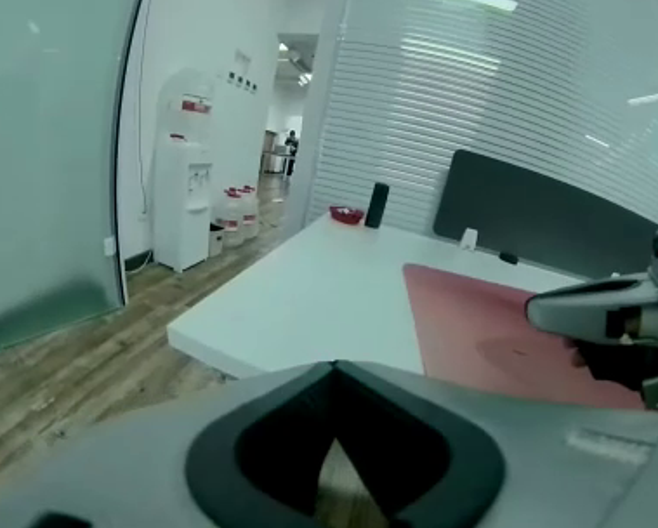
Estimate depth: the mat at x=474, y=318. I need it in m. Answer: roughly 0.32 m
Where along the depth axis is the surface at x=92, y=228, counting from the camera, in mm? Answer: roughly 926 mm
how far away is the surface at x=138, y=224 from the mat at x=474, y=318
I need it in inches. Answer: roughly 72 in
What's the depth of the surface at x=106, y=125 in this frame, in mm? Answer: roughly 814 mm
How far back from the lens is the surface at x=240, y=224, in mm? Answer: roughly 2221 mm
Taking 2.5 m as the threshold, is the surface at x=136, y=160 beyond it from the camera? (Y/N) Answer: N
